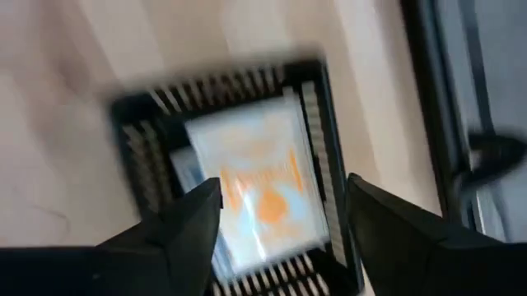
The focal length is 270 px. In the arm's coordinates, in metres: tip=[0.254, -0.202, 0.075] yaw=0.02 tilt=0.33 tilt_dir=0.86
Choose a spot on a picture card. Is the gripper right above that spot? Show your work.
Picture card: at (259, 193)
Spot straight below the gripper: (258, 166)
Gap right in the picture ~ 0.002 m
Gap up in the picture ~ -0.017 m
Picture right, in the arm's axes = (cos(yaw), sin(yaw)) = (cos(0.02), sin(0.02)) = (1.000, 0.020)
Picture up, in the arm's axes = (-sin(yaw), cos(yaw)) = (-0.020, 1.000)
Move = gap right * picture right + gap up * picture up = 0.002 * (1.000, 0.020) + (-0.017) * (-0.020, 1.000) = (0.002, -0.017) m
Goal = tip + move = (0.254, -0.202) + (0.002, -0.017) = (0.256, -0.219) m
Distance to move = sqrt(0.002**2 + (-0.017)**2) = 0.017 m
Lined up (within 0.02 m)? 0.017 < 0.02, so yes
